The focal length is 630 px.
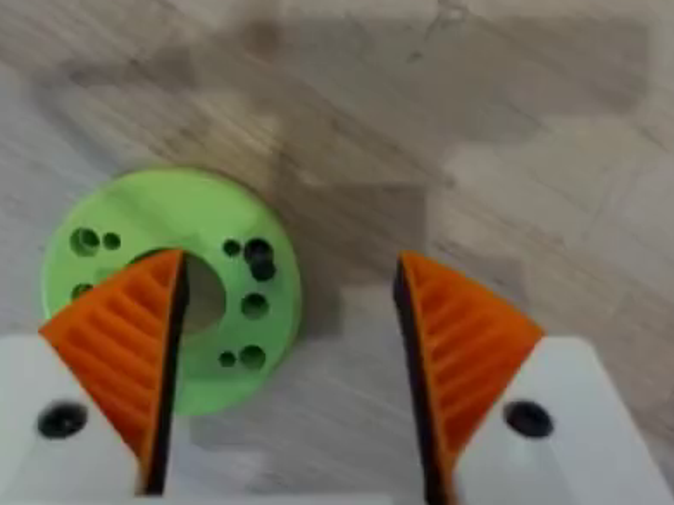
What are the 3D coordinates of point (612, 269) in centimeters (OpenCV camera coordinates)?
(10.1, 0.6, 24.4)

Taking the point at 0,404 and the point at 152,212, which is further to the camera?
the point at 152,212

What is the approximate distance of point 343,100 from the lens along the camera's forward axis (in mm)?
218

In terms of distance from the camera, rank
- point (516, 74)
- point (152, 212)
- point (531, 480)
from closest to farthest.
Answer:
point (531, 480) < point (152, 212) < point (516, 74)

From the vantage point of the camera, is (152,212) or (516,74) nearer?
(152,212)

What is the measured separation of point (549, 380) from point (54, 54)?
181 millimetres

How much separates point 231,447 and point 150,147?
4.81 inches

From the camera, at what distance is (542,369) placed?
0.156 m

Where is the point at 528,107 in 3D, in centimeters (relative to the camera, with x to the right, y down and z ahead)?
(6.5, -5.0, 22.5)

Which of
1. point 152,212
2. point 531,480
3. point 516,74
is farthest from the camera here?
point 516,74

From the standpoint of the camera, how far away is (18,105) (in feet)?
0.678

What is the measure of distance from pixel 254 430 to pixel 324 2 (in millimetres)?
161

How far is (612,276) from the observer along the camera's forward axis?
0.245 metres

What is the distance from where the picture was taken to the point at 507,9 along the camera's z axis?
218mm

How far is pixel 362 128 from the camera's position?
0.221 m

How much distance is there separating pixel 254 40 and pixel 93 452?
140mm

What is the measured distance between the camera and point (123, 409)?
0.154 metres

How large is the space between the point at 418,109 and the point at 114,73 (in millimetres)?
104

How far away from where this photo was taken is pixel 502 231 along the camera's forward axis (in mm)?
236

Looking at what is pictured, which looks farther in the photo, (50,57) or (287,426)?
(287,426)

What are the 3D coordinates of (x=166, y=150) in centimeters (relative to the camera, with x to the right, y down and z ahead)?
(-5.9, -3.5, 21.6)

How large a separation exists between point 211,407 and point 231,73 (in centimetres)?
11.7

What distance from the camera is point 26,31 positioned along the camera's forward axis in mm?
201
